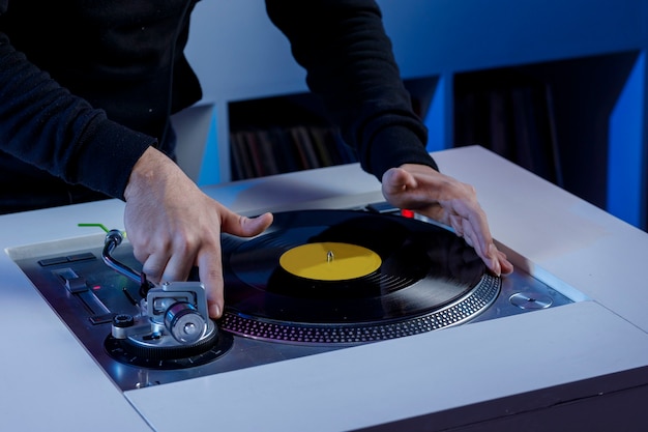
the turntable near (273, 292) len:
0.48 metres.
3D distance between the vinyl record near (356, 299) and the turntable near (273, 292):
0.08 metres.
